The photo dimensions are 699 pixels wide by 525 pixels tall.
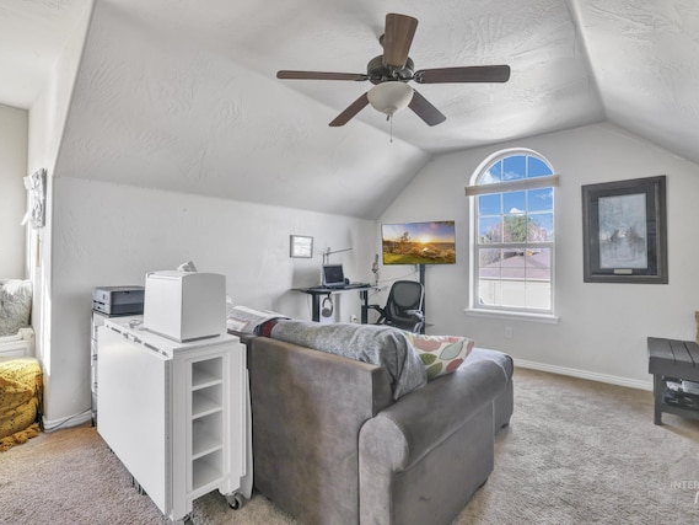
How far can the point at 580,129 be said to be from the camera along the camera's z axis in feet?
11.0

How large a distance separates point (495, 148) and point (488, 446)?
10.8ft

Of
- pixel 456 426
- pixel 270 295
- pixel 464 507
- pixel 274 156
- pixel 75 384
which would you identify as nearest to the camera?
pixel 456 426

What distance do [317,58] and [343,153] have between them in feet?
4.56

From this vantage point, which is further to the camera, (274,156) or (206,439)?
(274,156)

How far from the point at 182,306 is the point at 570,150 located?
12.5 ft

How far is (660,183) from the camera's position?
2916 millimetres

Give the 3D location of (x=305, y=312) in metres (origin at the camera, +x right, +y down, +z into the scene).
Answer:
(-0.55, 0.64, 4.35)

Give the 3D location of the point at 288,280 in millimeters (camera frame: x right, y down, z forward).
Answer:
(-729, 221, 4128)

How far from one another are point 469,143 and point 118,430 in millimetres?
4029

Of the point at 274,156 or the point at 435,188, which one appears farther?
the point at 435,188

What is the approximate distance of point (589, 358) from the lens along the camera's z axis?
10.9ft

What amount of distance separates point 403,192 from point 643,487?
3.85 m

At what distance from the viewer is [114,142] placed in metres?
2.55

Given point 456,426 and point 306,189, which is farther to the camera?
point 306,189

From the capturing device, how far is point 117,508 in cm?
169

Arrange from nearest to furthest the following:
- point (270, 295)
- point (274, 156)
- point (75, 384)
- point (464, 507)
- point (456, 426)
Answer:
point (456, 426)
point (464, 507)
point (75, 384)
point (274, 156)
point (270, 295)

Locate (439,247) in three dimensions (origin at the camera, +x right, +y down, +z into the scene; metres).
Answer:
(1.13, -0.19, 4.22)

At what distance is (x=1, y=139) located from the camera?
309 centimetres

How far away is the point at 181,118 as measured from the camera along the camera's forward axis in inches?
103

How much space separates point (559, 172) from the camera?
3487mm

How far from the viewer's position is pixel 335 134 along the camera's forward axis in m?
3.38

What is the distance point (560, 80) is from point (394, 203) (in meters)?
2.65
